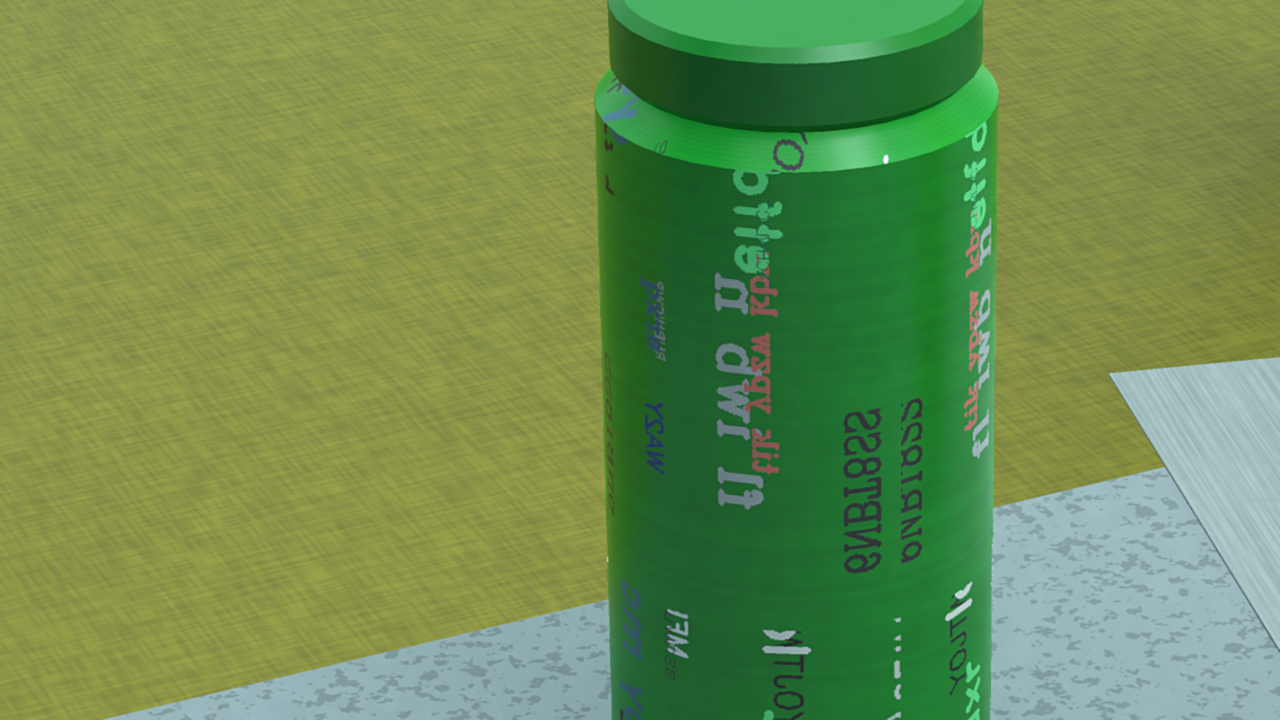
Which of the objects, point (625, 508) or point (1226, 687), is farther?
point (1226, 687)

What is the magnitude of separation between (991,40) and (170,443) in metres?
0.762

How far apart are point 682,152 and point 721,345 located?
34mm

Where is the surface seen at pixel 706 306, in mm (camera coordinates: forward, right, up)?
(753, 11, 9)

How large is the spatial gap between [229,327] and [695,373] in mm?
1877

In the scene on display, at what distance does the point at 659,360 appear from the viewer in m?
0.764

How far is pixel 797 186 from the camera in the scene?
740 mm

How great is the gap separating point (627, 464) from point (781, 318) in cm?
4.8

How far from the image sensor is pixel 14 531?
239.4 centimetres

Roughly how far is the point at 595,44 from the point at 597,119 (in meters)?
2.256

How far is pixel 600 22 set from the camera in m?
3.051

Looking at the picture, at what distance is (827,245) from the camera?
0.744 meters

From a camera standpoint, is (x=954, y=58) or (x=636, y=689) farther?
(x=636, y=689)

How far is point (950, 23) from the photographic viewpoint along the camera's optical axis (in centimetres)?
74.5

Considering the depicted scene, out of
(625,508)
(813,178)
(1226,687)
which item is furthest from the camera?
(1226,687)

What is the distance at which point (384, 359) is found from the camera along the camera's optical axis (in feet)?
8.453

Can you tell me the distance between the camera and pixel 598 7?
3076 mm

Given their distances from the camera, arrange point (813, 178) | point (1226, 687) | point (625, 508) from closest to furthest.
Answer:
point (813, 178), point (625, 508), point (1226, 687)

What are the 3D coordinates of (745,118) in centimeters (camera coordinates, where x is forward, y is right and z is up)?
(73.9, 1.7, 4.0)

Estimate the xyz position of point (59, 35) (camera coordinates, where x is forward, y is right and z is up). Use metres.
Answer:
(3.051, -0.393, 0.220)

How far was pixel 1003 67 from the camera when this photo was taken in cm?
296.1

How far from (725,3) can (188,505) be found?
1.689 m
